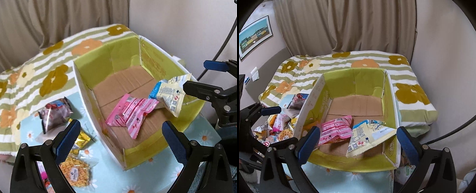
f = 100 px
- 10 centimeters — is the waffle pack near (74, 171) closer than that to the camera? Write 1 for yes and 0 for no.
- 0
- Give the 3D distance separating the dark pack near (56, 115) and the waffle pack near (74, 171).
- about 16.4 centimeters
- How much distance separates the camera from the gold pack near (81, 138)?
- about 24.8 centimeters
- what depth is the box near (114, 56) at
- about 34.7 centimeters
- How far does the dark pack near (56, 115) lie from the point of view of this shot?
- about 25.8 centimeters
